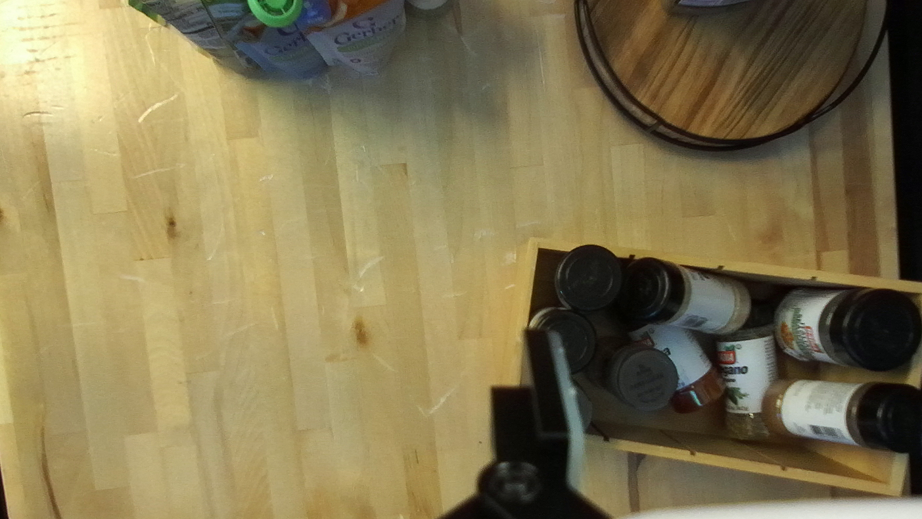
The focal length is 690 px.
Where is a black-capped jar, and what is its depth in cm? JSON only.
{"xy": [843, 326], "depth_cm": 45.5}
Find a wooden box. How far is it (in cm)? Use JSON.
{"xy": [672, 435], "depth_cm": 55.5}
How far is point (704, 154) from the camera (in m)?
0.576
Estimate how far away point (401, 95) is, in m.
0.560
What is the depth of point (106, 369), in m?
0.565
